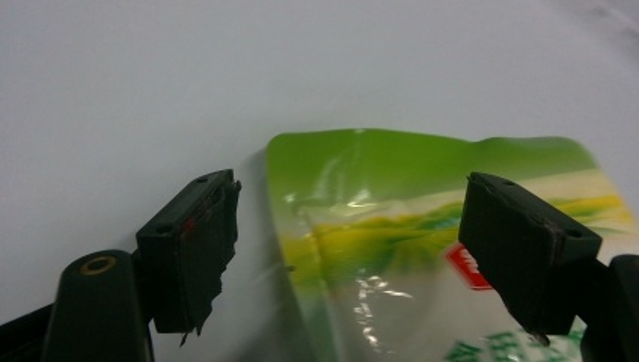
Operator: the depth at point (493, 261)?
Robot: About 8.2cm from the camera.
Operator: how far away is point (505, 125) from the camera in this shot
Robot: Looks like 17.2cm.
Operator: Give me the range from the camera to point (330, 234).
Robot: Roughly 9.9cm from the viewpoint.
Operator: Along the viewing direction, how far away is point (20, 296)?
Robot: Close to 10.7cm.
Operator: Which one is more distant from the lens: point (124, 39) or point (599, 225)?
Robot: Point (124, 39) lies farther out.
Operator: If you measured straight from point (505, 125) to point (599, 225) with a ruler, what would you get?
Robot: Roughly 6.8cm in a straight line.
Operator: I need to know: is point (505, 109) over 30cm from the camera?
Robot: nope
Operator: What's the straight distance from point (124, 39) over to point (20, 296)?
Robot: Roughly 12.1cm in a straight line.
